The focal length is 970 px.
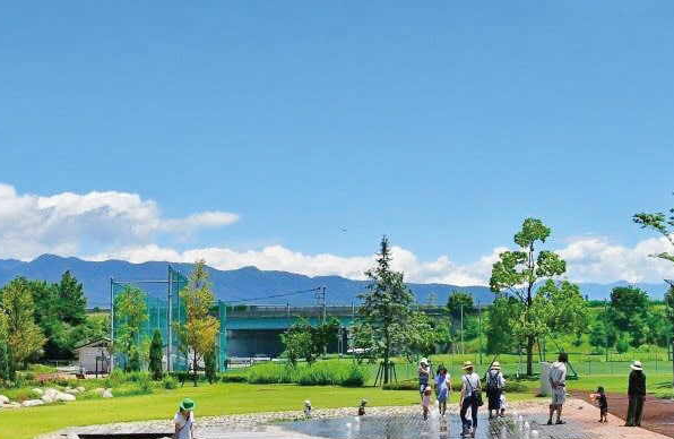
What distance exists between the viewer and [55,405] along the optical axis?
137 feet

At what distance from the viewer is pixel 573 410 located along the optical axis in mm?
37512

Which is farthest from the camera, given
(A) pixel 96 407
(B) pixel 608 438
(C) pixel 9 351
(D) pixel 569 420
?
(C) pixel 9 351

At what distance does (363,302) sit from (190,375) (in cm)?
1250

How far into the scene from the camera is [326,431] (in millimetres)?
30629

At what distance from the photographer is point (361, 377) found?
5401 centimetres

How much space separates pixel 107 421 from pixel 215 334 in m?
28.3

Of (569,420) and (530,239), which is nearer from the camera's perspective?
(569,420)

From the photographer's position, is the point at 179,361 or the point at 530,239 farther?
the point at 179,361

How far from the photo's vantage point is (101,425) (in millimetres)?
31908

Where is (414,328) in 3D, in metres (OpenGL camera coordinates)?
(4.87, -6.85, -60.71)

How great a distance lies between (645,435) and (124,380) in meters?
36.5

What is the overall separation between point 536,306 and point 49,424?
33728 millimetres

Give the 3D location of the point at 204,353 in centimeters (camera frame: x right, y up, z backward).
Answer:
(-841, -851, -6183)

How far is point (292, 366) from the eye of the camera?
59.2 metres

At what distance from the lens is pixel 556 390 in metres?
31.6

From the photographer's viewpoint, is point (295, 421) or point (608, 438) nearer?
point (608, 438)

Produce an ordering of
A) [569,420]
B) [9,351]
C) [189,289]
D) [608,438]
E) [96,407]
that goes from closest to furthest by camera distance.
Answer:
[608,438] < [569,420] < [96,407] < [9,351] < [189,289]

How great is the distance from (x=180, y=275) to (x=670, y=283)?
106 ft

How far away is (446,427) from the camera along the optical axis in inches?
1219

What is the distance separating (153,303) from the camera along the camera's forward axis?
71089mm

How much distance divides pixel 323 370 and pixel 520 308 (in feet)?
41.8

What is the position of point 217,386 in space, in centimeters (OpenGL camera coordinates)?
(-671, -941, -5494)
